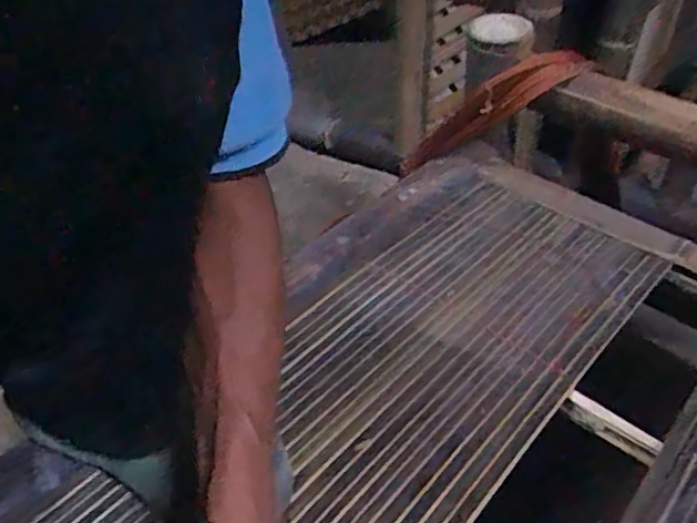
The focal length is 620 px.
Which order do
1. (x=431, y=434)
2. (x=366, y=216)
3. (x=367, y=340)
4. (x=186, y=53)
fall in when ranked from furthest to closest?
(x=366, y=216), (x=367, y=340), (x=431, y=434), (x=186, y=53)

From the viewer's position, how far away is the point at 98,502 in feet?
1.50

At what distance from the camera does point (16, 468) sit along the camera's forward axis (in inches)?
18.59

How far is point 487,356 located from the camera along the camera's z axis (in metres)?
0.55

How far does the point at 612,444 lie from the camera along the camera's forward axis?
0.51m

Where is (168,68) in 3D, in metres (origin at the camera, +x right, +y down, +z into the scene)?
(-0.127, -0.137, 0.449)

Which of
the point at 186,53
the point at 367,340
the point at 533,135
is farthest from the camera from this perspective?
the point at 533,135

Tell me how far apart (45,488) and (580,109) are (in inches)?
26.80

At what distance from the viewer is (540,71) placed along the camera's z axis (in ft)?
2.22

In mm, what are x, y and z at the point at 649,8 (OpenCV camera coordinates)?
(439, -369, 893)

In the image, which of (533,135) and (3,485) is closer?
(3,485)

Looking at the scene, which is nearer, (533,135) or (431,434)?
(431,434)

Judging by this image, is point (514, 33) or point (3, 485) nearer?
point (3, 485)

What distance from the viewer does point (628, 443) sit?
1.649ft

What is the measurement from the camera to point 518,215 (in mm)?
689

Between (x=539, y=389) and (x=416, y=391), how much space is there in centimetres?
10.3

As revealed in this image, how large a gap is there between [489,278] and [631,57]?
0.52m

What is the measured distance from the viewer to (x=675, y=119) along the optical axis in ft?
2.10

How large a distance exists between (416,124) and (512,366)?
77.8cm

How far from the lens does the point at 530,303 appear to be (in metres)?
0.59

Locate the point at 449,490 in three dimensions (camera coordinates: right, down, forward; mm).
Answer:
(75, 169, 459)

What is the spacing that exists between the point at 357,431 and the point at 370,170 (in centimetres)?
83.5

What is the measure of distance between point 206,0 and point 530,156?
47.8cm
